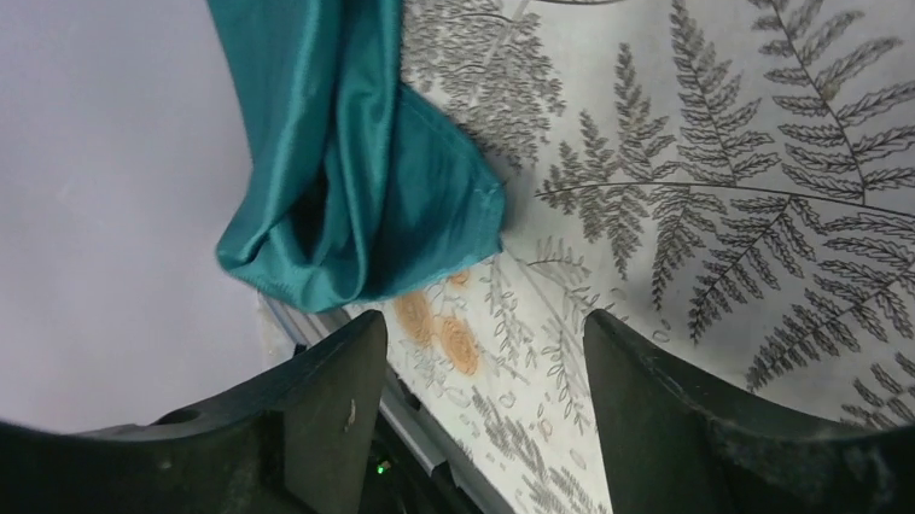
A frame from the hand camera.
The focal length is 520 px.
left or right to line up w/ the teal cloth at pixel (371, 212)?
left
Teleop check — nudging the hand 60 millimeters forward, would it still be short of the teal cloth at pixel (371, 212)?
yes
